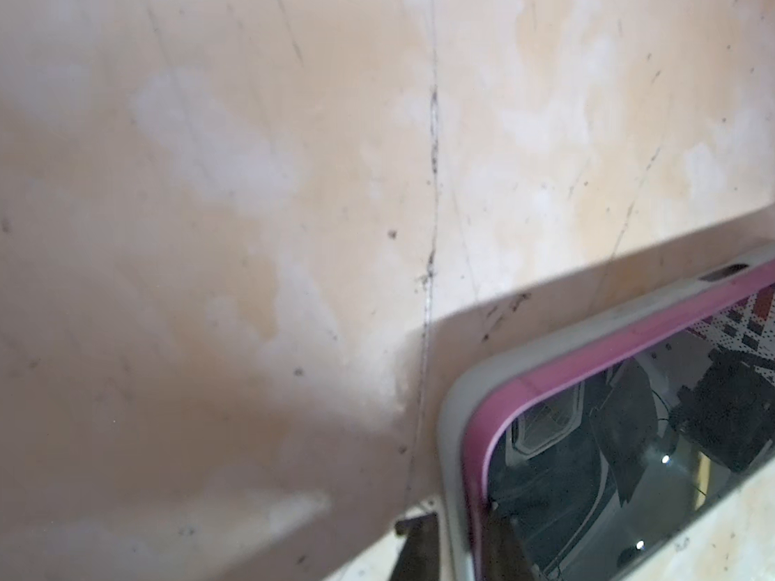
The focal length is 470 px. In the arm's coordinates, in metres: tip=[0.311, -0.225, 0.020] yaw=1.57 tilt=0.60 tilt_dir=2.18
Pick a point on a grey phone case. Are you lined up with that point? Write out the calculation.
Grey phone case: pixel (456, 443)
Going straight down, the gripper lands at: (446, 539)
Gap right in the image ≈ 0.002 m
Gap up in the image ≈ 0.019 m
Image right, in the arm's axes = (cos(yaw), sin(yaw)) = (cos(1.57), sin(1.57)) = (0.001, 1.000)
Image up, in the arm's axes = (-sin(yaw), cos(yaw)) = (-1.000, 0.001)
Move = gap right * image right + gap up * image up = 0.002 * (0.001, 1.000) + 0.019 * (-1.000, 0.001) = (-0.019, 0.002) m
Target = tip + move = (0.311, -0.225) + (-0.019, 0.002) = (0.292, -0.223) m
Distance to move = sqrt((-0.019)^2 + 0.002^2) = 0.019 m
Lined up (within 0.02 m)? 0.019 < 0.02, so yes
